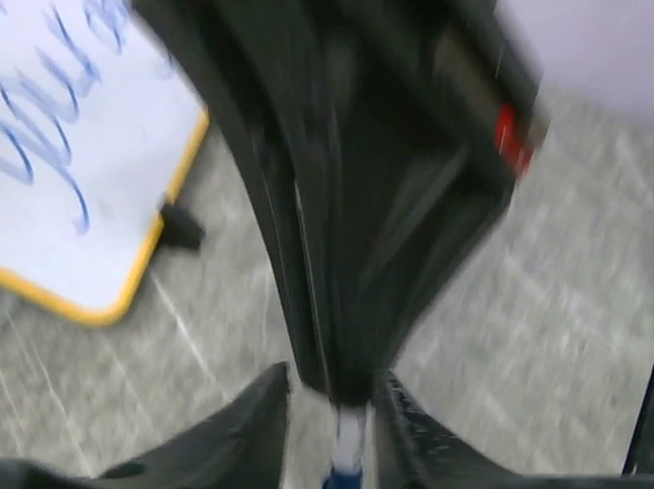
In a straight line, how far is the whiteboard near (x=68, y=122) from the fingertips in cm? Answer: 25
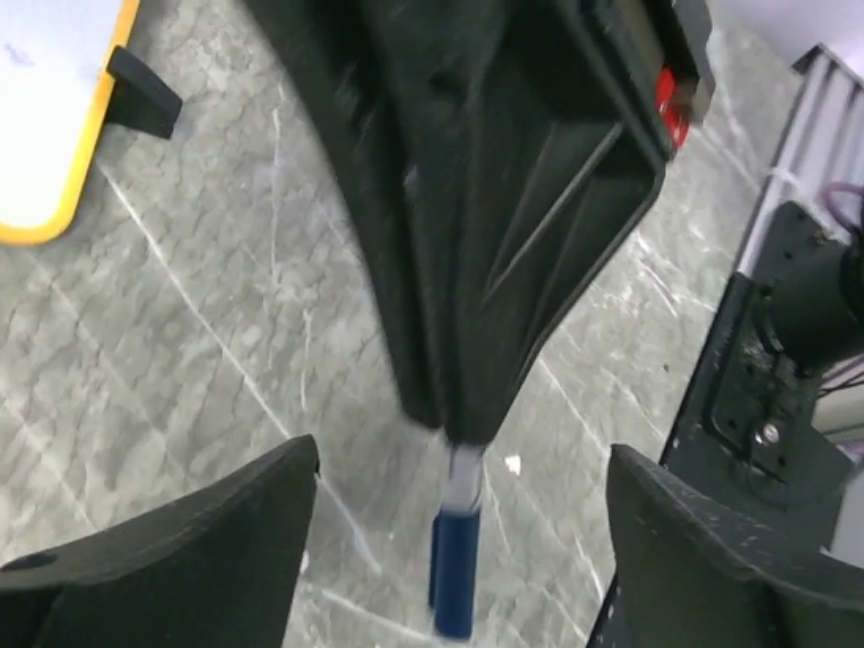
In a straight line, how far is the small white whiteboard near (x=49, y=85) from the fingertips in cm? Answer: 22
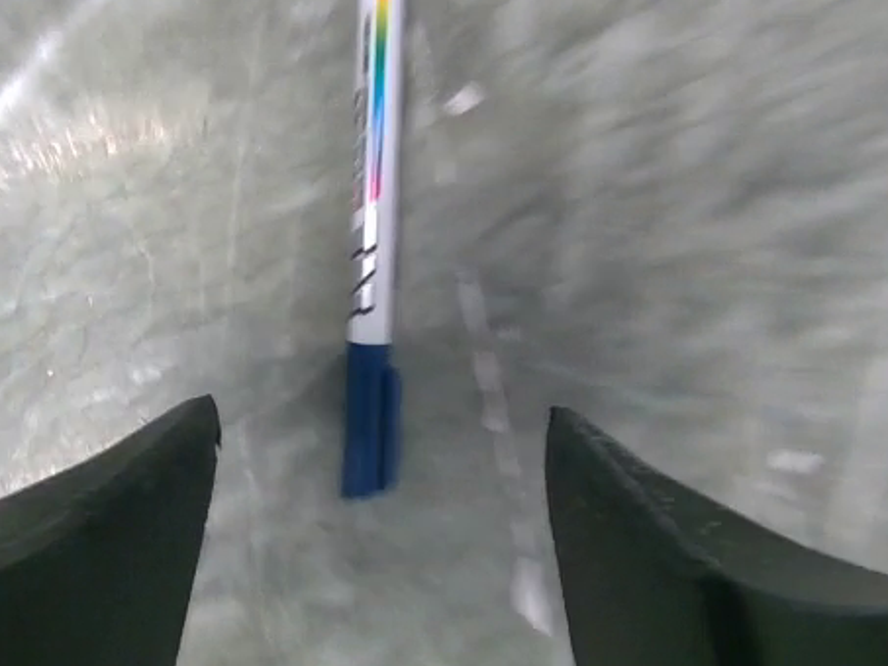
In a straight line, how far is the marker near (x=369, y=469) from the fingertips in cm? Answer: 6
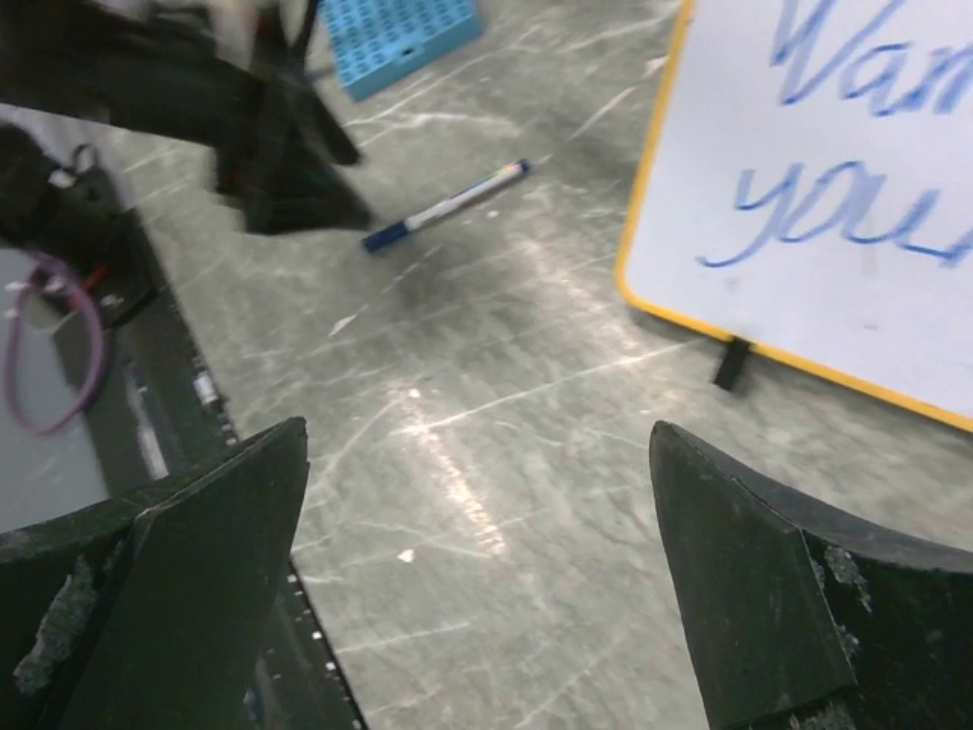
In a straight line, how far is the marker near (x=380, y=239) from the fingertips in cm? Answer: 34
